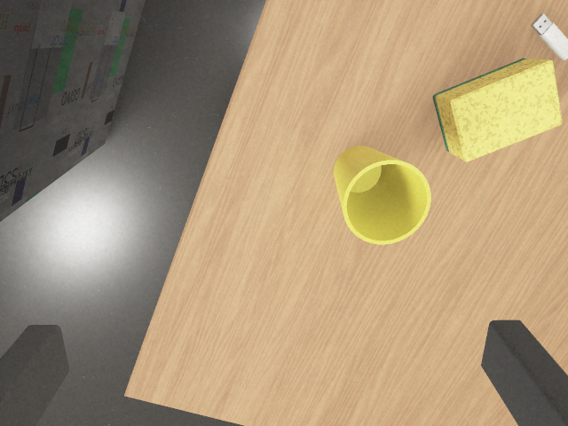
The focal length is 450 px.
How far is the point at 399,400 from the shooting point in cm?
53.1

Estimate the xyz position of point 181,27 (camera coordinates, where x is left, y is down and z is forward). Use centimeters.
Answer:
(26.6, -48.0, 117.7)

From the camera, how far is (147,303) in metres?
1.459

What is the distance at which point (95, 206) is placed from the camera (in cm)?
133.0

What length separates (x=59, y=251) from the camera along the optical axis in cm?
137.1

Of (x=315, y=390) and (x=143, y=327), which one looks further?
(x=143, y=327)

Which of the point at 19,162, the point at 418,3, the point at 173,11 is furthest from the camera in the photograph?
the point at 173,11

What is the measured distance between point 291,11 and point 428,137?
16.5 centimetres

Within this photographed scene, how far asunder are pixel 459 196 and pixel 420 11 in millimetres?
174

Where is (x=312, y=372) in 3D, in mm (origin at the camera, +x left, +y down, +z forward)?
(-32, 178, 506)

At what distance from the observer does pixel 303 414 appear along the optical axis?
52.6 centimetres

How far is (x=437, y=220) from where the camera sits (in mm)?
451

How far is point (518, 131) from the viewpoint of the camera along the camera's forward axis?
15.01 inches

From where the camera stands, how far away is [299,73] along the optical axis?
39.0cm

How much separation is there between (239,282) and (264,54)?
0.219 metres

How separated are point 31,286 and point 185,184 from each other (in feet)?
1.935

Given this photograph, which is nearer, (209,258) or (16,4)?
(209,258)
